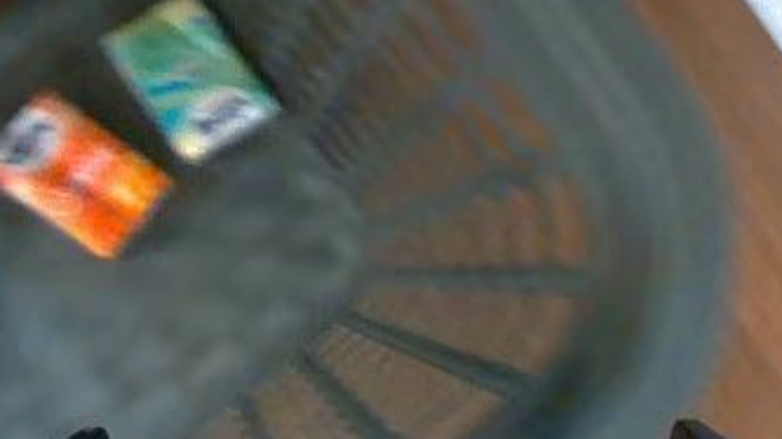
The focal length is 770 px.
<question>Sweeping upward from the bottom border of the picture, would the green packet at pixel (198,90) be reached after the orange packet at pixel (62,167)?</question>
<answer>yes</answer>
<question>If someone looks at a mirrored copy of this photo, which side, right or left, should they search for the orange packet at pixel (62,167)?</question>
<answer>right</answer>
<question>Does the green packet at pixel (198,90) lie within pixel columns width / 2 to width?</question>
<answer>no</answer>
